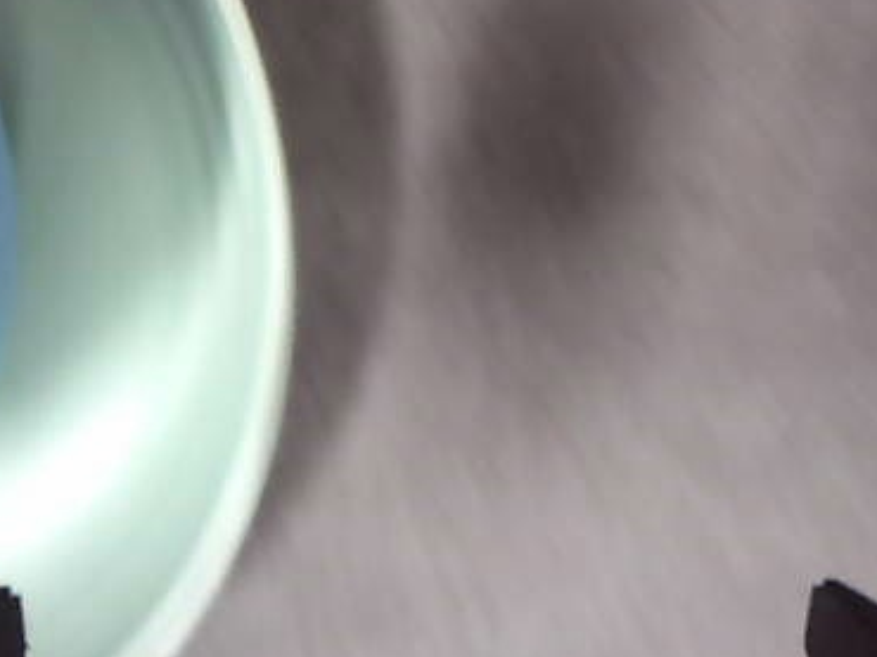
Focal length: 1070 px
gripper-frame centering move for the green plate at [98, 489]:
Left 6.0 centimeters, then down 2.2 centimeters.
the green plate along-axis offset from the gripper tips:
7.3 centimeters.
